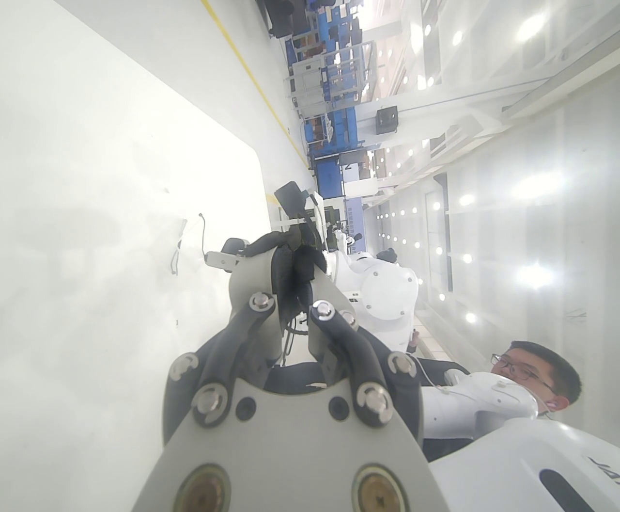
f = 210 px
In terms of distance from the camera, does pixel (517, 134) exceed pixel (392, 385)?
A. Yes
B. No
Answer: A
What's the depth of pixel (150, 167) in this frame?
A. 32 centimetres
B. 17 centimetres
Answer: A
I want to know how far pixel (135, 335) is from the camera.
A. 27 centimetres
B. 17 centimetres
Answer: A
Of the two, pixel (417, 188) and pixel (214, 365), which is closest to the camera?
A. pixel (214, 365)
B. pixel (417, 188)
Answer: A
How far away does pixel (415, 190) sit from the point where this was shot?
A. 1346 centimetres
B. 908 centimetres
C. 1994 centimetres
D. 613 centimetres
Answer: D
